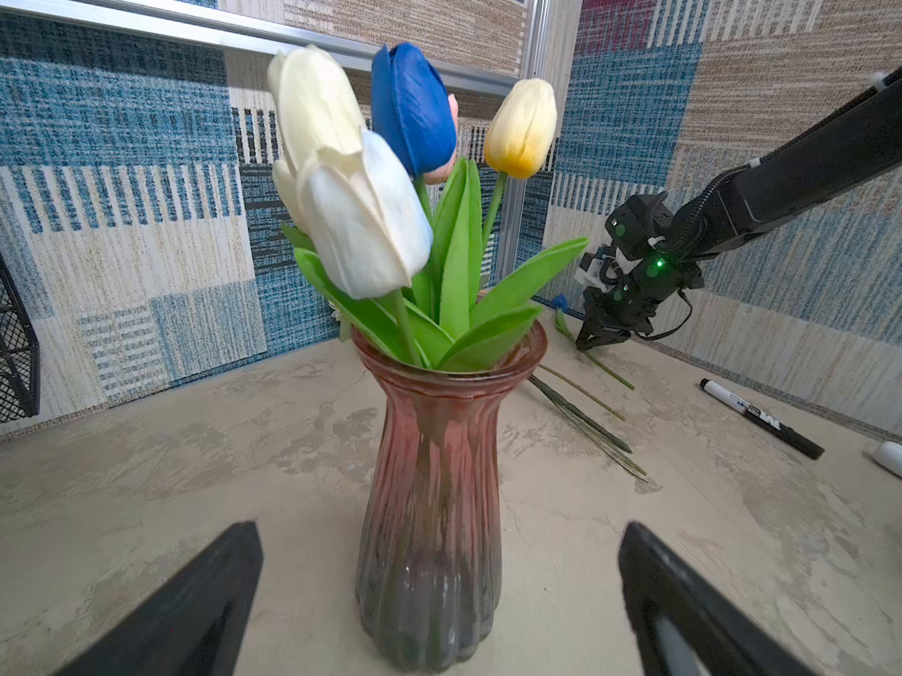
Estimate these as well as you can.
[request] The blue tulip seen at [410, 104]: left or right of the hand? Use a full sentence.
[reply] To center on the blue tulip seen at [410, 104], the arm must translate left.
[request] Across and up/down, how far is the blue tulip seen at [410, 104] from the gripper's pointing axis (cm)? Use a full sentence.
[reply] To line the gripper up with the blue tulip seen at [410, 104] in its own frame, it should move 1.0 cm to the left and 9.4 cm up.
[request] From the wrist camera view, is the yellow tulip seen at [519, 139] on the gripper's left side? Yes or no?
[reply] no
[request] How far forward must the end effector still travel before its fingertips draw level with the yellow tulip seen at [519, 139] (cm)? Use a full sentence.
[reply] The forward distance from the fingertips along the tool axis to the yellow tulip seen at [519, 139] is 14.4 cm.
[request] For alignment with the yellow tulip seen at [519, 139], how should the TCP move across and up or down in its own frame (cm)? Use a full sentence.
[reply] In the end effector's frame, pointing the fingers straight at the yellow tulip seen at [519, 139] calls for a shift of 3.9 cm to the right and 8.2 cm up.
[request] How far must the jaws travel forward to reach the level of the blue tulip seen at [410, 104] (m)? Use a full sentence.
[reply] Moving straight along its axis, the tool tip reaches the level of the blue tulip seen at [410, 104] after 0.089 m.
